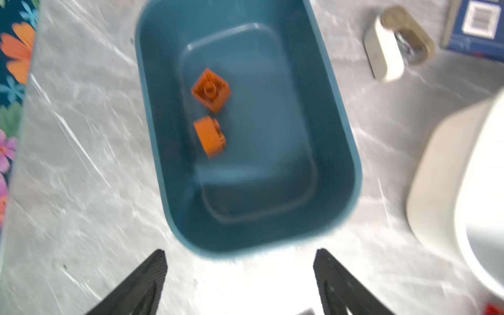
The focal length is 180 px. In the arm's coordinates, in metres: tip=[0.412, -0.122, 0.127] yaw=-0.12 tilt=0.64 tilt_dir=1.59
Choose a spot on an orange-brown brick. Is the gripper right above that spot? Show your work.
Orange-brown brick: pixel (210, 90)
Where the gripper would land: (249, 227)
Error right in the picture ≈ -0.043 m
Error up in the picture ≈ 0.143 m
Picture right, in the arm's axes = (cos(yaw), sin(yaw)) = (cos(-0.12), sin(-0.12)) = (0.993, -0.120)
Picture up, in the arm's axes = (-sin(yaw), cos(yaw)) = (0.120, 0.993)
Move = error right × picture right + error up × picture up = -0.043 × (0.993, -0.120) + 0.143 × (0.120, 0.993) = (-0.026, 0.147) m
Target = tip + move = (0.412, -0.122) + (-0.026, 0.147) = (0.386, 0.025) m
Distance to move = √((-0.026)² + 0.147²) = 0.149 m
Lined up (within 0.02 m)? 0.149 ≥ 0.02, so no
